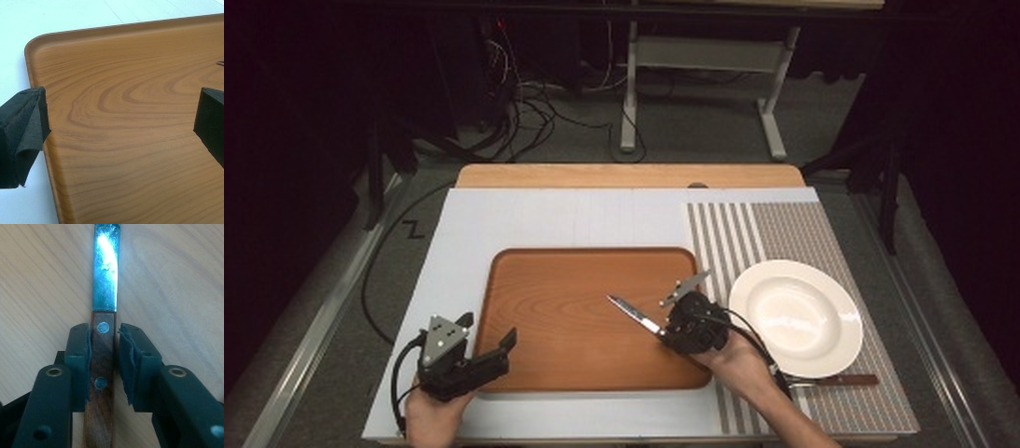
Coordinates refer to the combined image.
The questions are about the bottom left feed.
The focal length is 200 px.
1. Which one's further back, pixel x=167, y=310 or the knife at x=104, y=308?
pixel x=167, y=310
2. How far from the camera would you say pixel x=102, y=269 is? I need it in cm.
10.5
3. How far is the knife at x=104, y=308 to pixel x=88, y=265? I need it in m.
0.036
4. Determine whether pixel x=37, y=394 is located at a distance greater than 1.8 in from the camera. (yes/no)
yes
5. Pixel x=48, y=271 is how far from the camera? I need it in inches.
4.5
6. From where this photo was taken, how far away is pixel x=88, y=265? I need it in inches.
4.6
